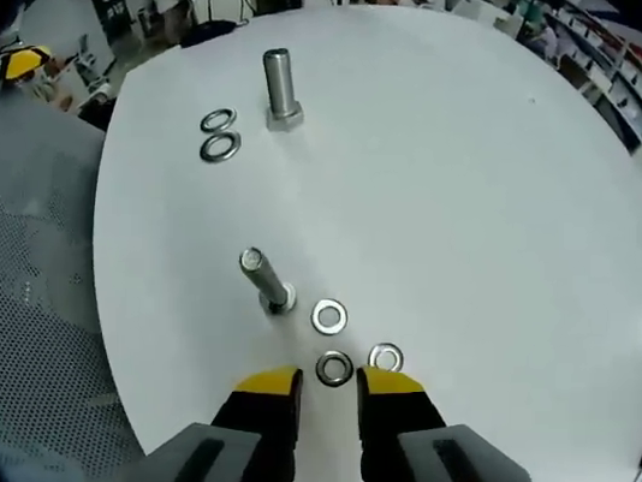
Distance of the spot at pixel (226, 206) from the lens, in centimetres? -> 16.1 cm
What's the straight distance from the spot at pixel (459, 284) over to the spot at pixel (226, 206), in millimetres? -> 157 mm
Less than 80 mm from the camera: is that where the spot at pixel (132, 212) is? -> nope
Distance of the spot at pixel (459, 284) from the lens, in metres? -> 0.137 m
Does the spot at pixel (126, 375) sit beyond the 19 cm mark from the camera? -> nope
